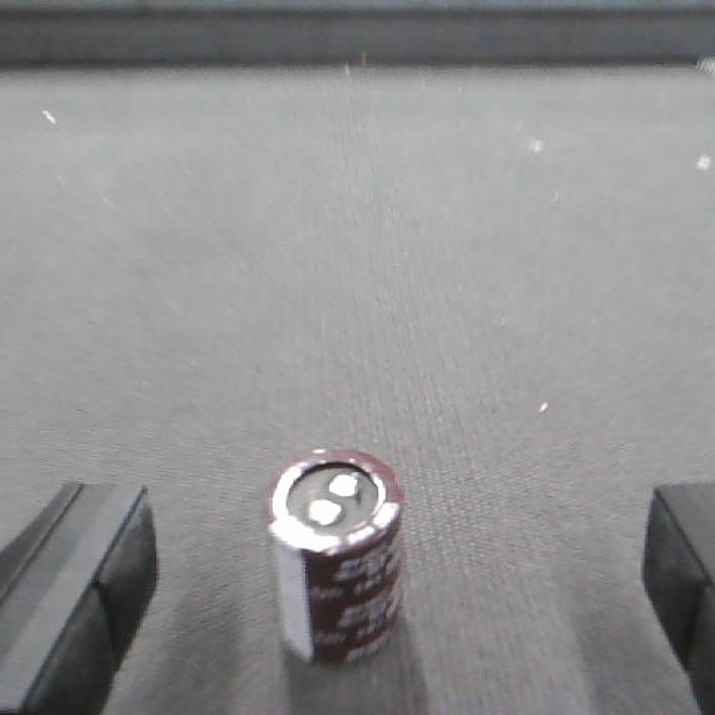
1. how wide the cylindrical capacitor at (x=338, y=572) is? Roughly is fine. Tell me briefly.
The cylindrical capacitor at (x=338, y=572) measures 1 in across.
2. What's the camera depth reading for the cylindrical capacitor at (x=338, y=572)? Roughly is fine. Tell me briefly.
The distance between the lens and the cylindrical capacitor at (x=338, y=572) is 6 in.
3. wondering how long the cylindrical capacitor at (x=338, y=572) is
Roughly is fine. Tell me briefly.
Tip to tip, the cylindrical capacitor at (x=338, y=572) measures about 2 in.
